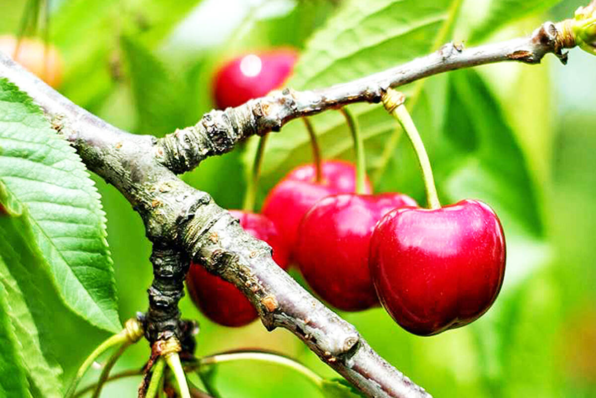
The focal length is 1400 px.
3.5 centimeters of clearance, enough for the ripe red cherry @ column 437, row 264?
Yes

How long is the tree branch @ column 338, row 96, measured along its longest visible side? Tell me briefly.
7.7 centimeters end to end.

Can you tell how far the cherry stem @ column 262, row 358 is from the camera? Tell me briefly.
Looks like 27.2 centimeters.

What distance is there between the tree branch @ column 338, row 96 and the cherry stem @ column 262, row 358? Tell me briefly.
approx 5.4 centimeters

